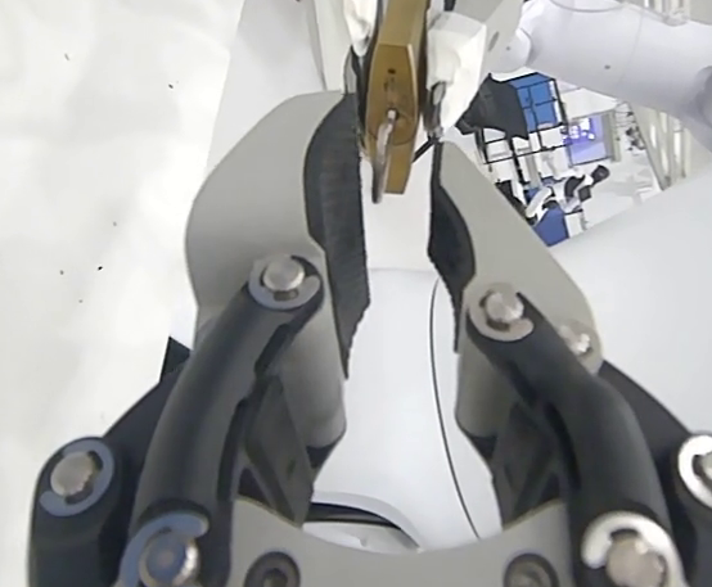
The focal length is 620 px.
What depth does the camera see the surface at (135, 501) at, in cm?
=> 7.4
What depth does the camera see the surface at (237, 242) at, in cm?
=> 10.0
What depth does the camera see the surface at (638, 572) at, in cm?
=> 6.2
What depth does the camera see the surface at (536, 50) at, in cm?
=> 53.3
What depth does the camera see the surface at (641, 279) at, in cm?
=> 41.2
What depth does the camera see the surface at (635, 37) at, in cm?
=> 50.3
